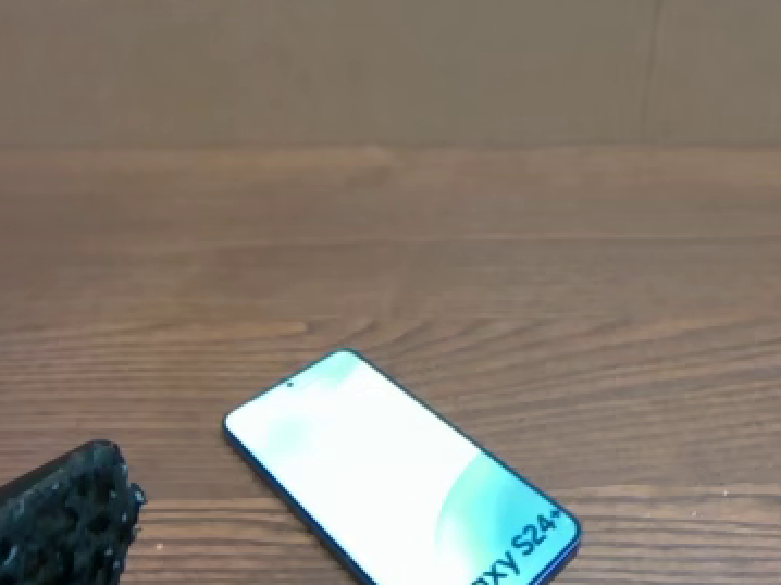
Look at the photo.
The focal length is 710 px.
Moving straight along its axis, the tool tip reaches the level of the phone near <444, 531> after 12.2 centimeters.
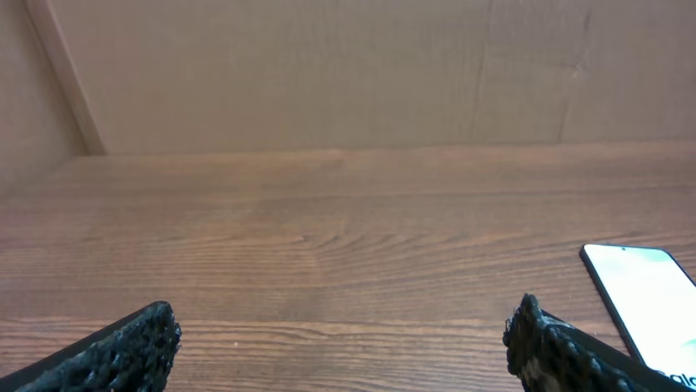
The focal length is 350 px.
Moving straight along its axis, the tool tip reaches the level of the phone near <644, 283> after 17.2 centimeters.
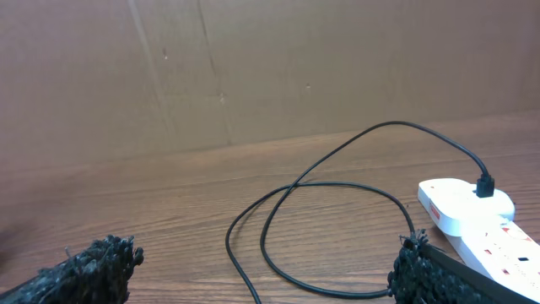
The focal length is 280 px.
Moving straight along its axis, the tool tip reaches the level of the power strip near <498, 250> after 12.4 centimeters.
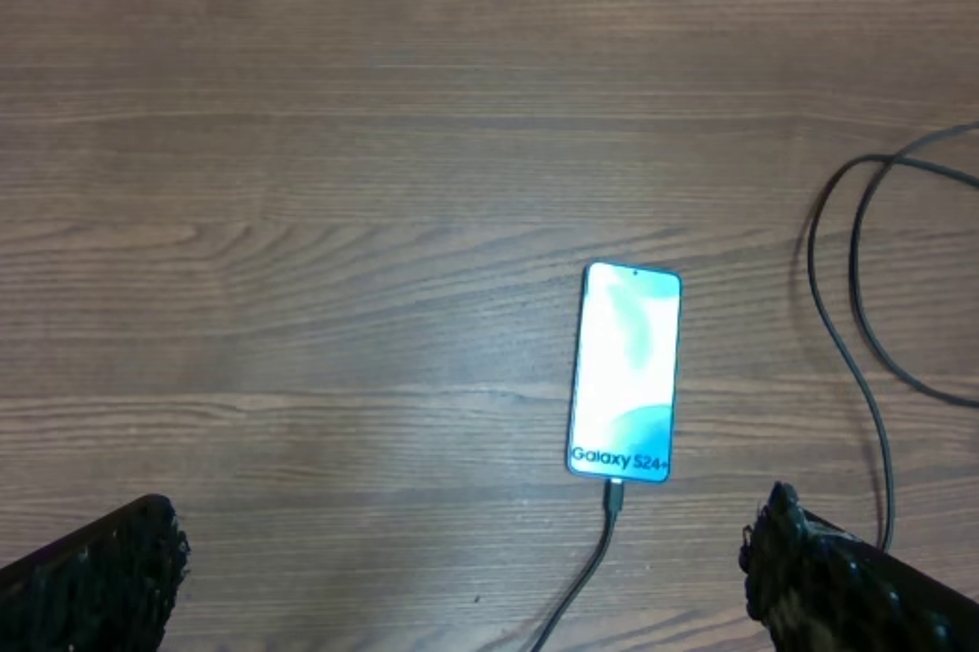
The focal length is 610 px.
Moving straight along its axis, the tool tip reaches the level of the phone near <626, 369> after 31.3 centimeters.
